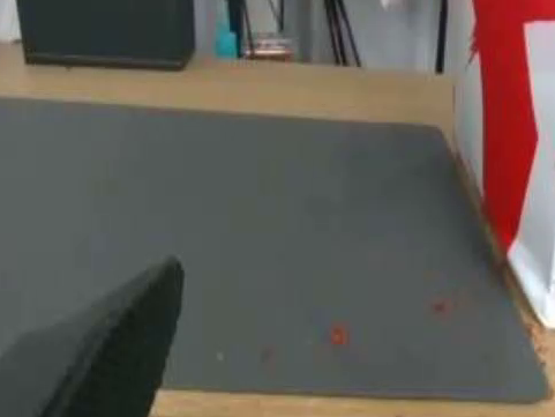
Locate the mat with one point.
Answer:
[159, 244]

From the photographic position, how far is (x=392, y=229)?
417 millimetres

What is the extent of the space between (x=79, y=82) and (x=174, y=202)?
1.165 feet

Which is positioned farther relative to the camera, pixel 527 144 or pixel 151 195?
pixel 151 195

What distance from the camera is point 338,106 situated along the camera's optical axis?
27.89 inches

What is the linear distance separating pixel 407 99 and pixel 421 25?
7.447ft

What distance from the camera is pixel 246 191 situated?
0.476m

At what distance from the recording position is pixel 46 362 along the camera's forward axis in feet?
0.287

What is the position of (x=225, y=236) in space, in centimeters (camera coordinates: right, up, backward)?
(-3.5, -1.5, -40.6)

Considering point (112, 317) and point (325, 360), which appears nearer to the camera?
point (112, 317)

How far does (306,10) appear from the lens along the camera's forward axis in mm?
2714

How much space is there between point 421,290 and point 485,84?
0.106m

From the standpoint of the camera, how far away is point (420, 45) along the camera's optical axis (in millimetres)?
2906

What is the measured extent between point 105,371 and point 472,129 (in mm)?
339

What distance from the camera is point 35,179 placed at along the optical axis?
483 mm

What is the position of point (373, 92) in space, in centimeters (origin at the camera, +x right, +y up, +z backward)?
(13.6, 12.1, -78.7)

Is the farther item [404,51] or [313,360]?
[404,51]

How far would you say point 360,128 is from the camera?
0.630 metres
